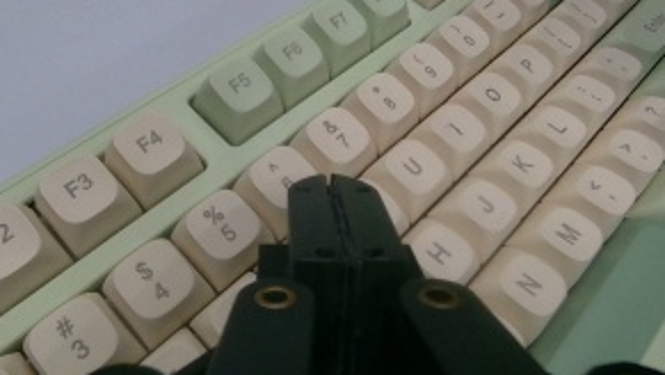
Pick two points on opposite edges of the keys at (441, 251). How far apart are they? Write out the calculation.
Real span: about 1.5 cm
Edge pixels: (421, 231), (468, 278)
Span in the image = sqrt((468 - 421)^2 + (278 - 231)^2) = 66 px
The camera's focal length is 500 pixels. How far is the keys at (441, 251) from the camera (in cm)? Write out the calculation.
Depth = focal length * real span / span in the image = 500 * 1.5 / 66 = 11.4 cm
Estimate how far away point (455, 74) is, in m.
0.146
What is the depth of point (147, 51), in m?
0.187
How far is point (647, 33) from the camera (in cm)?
16.3
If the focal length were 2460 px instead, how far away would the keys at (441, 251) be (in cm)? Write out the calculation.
Depth = focal length * real span / span in the image = 2460 * 1.5 / 66 = 55.9 cm
